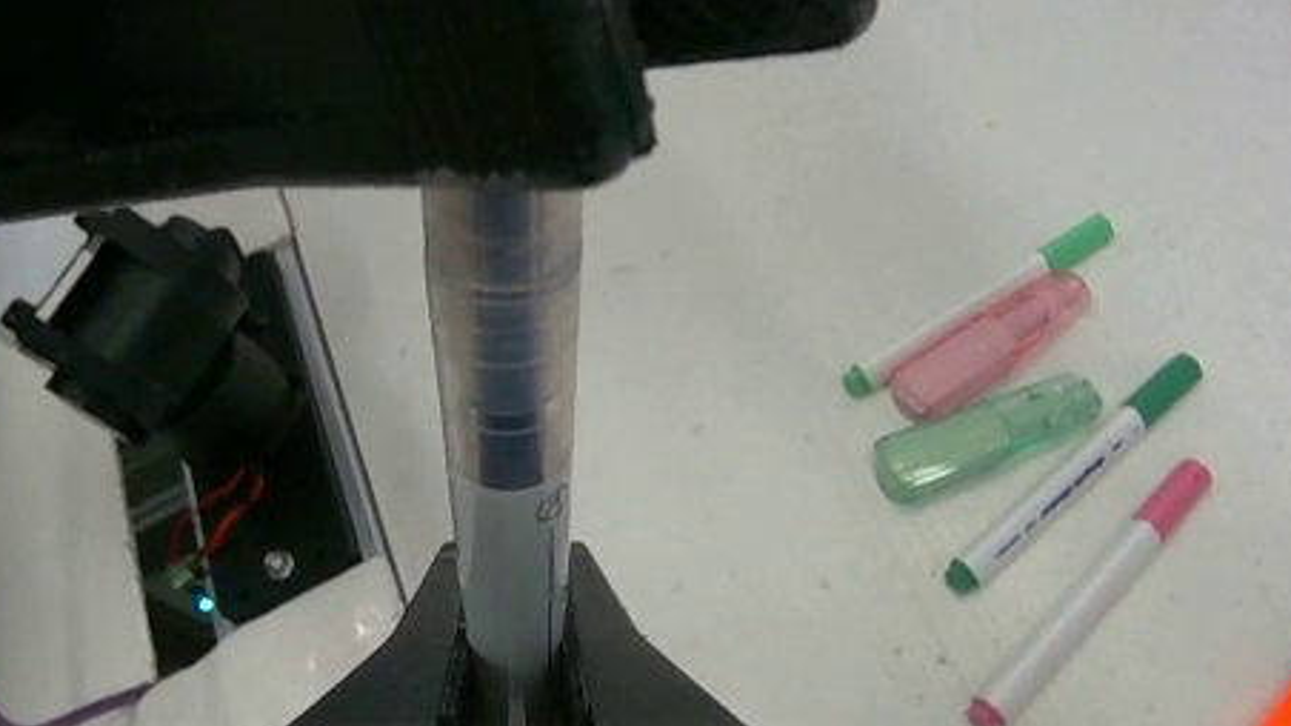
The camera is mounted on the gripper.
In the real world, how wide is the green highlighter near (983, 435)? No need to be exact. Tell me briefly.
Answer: About 27 millimetres across.
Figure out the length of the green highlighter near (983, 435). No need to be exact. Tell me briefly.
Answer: Somewhere around 87 millimetres.
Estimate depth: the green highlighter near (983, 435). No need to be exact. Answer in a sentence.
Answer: The camera is 426 millimetres from the green highlighter near (983, 435).
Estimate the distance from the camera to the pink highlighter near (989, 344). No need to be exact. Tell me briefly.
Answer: 440 millimetres or so.
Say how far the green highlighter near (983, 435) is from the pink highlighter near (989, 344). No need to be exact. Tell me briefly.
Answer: Approximately 39 millimetres.
